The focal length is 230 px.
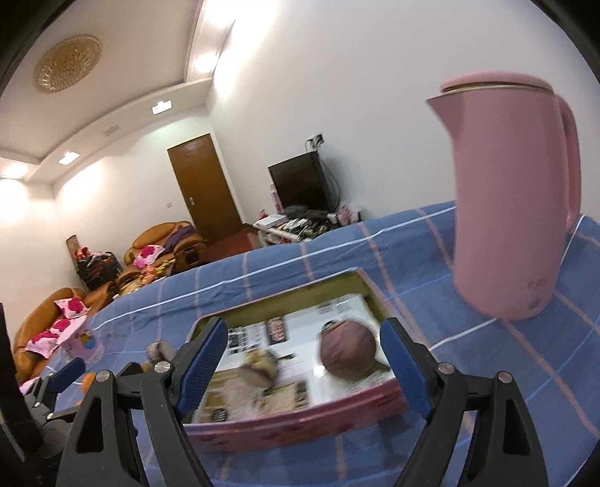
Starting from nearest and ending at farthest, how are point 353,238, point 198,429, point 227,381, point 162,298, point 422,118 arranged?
point 198,429 < point 227,381 < point 353,238 < point 162,298 < point 422,118

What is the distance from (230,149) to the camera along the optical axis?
3334 mm

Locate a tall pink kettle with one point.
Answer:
[514, 202]

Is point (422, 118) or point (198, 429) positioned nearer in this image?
point (198, 429)

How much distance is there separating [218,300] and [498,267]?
34.3cm

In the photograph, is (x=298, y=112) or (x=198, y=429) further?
(x=298, y=112)

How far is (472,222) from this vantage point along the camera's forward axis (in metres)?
0.17

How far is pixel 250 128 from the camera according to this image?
7.769 ft

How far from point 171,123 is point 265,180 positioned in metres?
2.67

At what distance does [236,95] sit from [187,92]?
141.1cm

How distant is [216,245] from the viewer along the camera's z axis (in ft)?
13.40

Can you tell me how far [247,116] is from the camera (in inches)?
90.64

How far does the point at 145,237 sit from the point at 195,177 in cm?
145.1

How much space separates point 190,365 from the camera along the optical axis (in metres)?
0.07

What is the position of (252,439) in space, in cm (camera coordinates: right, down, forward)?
(-3.5, 12.8, 12.2)

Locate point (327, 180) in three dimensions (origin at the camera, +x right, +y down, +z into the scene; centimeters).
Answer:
(18.2, -56.2, 158.7)

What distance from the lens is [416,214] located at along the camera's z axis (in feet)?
0.97

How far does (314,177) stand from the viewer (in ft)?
4.98

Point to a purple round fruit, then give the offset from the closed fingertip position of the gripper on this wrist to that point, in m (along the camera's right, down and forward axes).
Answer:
[348, 347], offset (0.033, 0.030, 0.030)
